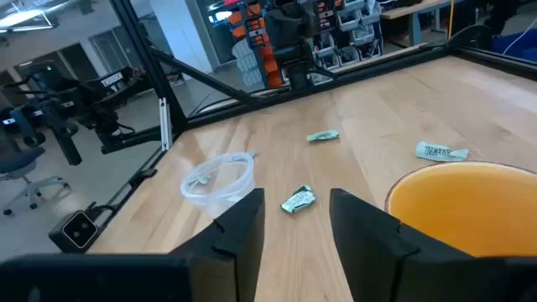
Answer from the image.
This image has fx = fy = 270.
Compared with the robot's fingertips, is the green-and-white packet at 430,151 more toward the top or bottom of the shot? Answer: Top
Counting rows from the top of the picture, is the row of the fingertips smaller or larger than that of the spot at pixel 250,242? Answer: Smaller
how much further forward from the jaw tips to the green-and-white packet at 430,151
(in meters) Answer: 0.23 meters
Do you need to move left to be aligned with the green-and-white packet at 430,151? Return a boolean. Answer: False
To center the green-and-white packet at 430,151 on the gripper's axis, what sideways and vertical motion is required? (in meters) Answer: Right 0.20 meters / down 0.07 meters
